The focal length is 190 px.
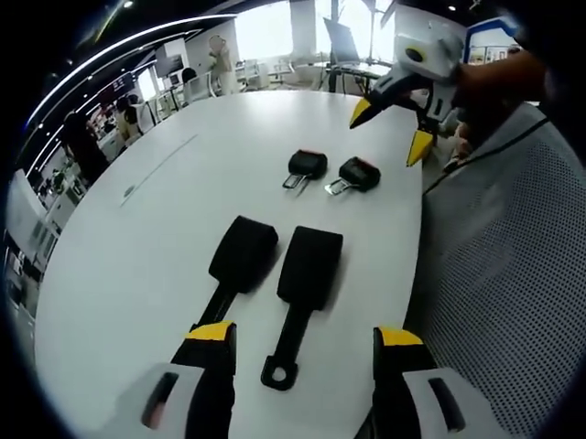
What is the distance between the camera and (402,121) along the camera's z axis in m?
0.42

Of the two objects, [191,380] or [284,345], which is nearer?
[191,380]

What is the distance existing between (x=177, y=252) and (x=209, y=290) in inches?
3.10

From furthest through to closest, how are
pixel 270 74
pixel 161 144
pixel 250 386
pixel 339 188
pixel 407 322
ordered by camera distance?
1. pixel 270 74
2. pixel 161 144
3. pixel 339 188
4. pixel 407 322
5. pixel 250 386

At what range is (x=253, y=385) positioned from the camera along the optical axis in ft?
0.44

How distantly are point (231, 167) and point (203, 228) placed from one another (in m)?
0.13

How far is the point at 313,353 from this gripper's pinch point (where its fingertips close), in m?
0.06

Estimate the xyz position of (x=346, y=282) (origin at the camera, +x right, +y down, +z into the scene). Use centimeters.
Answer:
(4.5, 4.9, 19.1)

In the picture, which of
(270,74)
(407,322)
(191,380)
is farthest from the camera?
(270,74)

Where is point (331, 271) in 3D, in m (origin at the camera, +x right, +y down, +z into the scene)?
(0.027, 0.033, 0.171)

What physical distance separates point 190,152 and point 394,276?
46.4cm

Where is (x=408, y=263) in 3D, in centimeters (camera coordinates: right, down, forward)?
(12.2, 3.4, 19.7)

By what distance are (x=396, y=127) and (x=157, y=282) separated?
22.57 inches

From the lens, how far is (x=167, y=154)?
1.275 feet

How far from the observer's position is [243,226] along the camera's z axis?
0.20 meters

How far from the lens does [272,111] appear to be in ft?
1.53

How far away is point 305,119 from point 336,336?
0.45m

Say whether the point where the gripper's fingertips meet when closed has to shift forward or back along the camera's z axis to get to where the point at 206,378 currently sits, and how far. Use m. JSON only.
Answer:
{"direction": "back", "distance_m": 0.062}

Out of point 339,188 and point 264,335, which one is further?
point 339,188

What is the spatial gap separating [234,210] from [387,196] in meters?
0.21

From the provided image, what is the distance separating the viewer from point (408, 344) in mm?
75

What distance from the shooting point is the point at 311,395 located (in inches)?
5.06

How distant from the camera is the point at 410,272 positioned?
191mm

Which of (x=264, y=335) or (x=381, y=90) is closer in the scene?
(x=264, y=335)

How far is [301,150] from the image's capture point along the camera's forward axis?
289 mm

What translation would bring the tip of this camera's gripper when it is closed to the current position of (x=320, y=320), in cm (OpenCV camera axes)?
(1.4, 2.3, 5.5)

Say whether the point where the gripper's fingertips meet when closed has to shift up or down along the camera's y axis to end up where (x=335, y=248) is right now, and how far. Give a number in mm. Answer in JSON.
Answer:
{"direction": "up", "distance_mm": 45}
